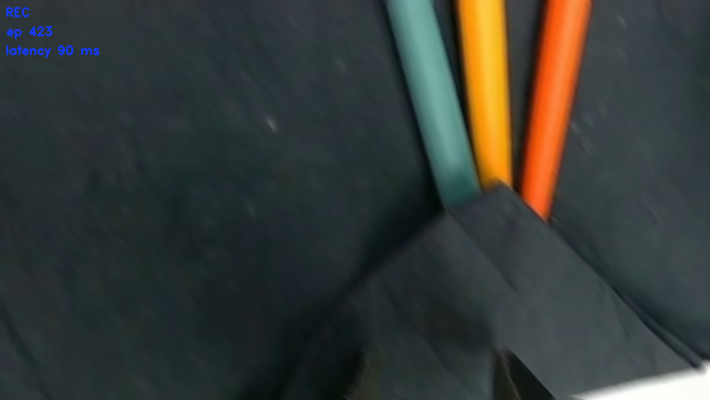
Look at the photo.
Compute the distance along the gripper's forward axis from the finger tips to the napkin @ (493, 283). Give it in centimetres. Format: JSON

{"value_cm": 1.7}

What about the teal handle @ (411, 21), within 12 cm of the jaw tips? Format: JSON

{"value": true}

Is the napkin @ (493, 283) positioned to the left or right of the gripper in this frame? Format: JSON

{"value": "right"}

